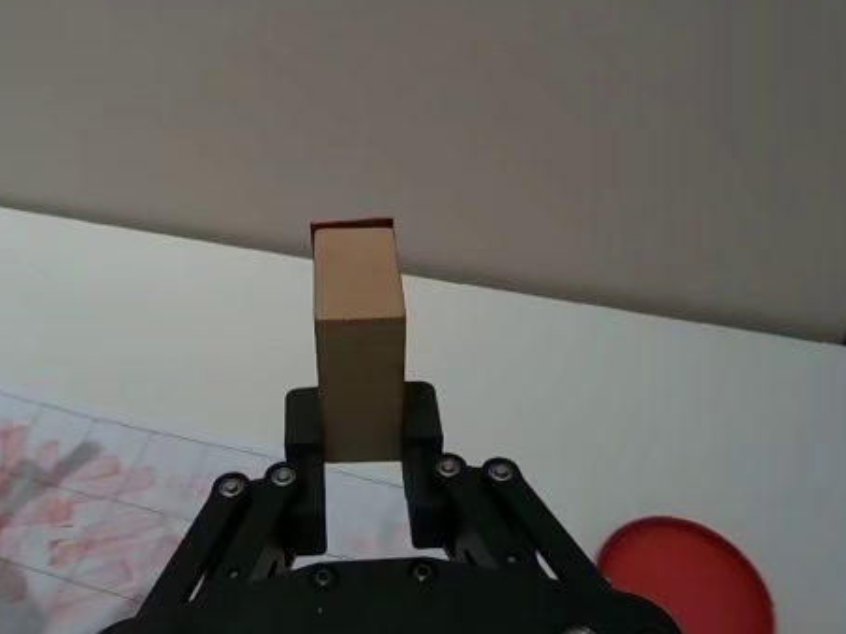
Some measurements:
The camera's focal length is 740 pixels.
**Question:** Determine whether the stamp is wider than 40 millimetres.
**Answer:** nope

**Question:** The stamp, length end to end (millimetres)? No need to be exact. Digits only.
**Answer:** 53

